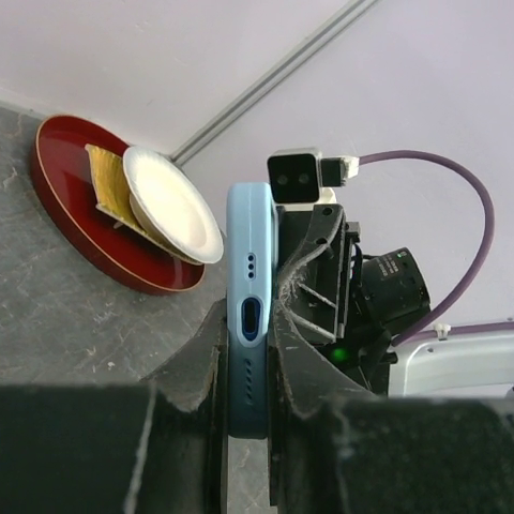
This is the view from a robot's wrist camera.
1. If I drew a straight line from the red plate @ [60, 165] to the phone @ [251, 208], how long would it be? No need to be exact. Use a full sentence.
Taking depth into account, the red plate @ [60, 165] and the phone @ [251, 208] are 494 millimetres apart.
2. how long is the phone actually, not in the image
No need to be exact. Use a full sentence.
End to end, the phone spans about 70 millimetres.
3. the phone, width
No need to be exact. Use a full sentence.
To grasp the phone, the gripper must open about 12 millimetres.
